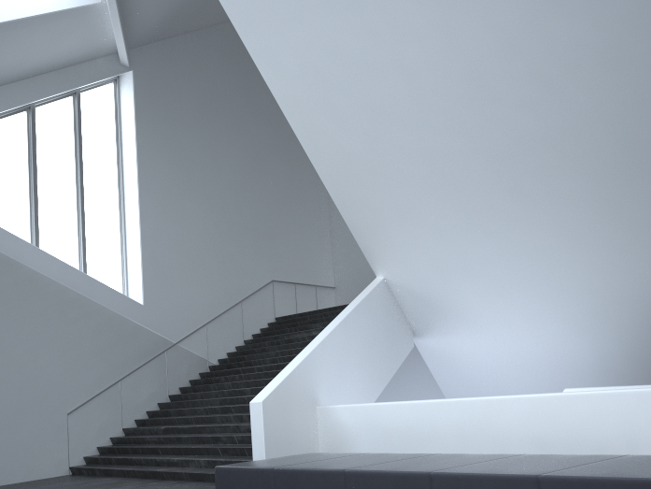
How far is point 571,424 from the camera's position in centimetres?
1040

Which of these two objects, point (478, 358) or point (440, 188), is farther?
point (478, 358)

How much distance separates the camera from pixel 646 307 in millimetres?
13238

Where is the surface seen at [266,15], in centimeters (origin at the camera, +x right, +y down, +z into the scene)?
(-91, -357, 1321)

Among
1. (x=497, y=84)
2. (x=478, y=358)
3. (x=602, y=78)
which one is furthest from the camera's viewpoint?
(x=478, y=358)

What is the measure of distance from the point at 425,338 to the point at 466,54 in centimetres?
951

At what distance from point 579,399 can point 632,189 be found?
3.08 metres

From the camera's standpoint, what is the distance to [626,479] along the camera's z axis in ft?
19.0

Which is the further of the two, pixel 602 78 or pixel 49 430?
pixel 49 430

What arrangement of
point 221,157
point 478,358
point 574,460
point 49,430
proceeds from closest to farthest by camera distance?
point 574,460
point 49,430
point 478,358
point 221,157

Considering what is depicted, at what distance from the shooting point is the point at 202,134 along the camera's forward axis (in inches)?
902

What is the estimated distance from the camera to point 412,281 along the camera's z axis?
1749 cm

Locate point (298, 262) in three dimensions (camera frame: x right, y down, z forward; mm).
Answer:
(-833, 556, 25778)

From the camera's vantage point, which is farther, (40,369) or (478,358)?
(478,358)

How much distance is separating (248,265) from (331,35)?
11882mm

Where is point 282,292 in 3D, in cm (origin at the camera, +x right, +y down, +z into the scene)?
(-128, 143, 2485)

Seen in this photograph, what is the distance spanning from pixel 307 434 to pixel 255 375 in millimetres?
5127

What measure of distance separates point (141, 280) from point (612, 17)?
13714 mm

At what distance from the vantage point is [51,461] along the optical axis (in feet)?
56.5

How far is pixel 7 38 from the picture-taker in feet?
53.8

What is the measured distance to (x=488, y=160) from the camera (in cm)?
1271

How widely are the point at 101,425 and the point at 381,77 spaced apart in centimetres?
1045

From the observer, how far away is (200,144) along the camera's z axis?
2278 cm
